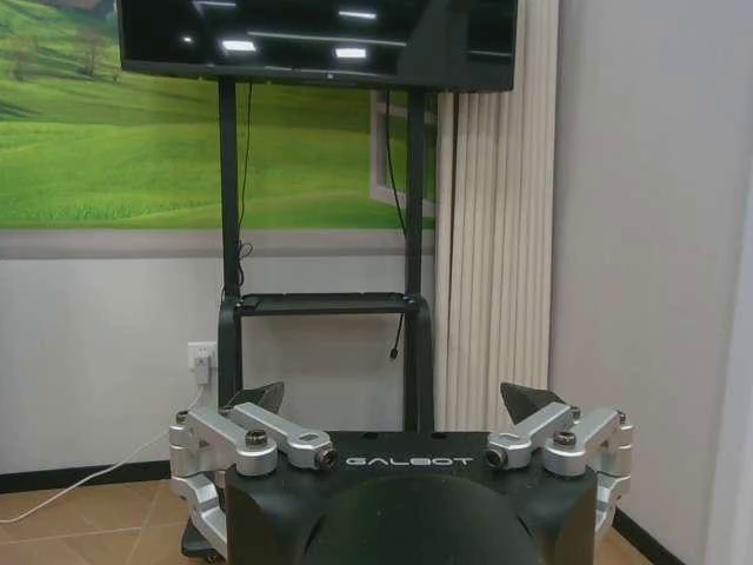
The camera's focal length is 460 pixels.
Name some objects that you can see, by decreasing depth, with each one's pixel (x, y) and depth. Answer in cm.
- black TV stand: [418, 409], 139.9 cm
- white wall socket: [205, 349], 139.4 cm
- white power plug: [201, 356], 138.5 cm
- beige curtain: [497, 151], 135.6 cm
- black television: [455, 45], 117.0 cm

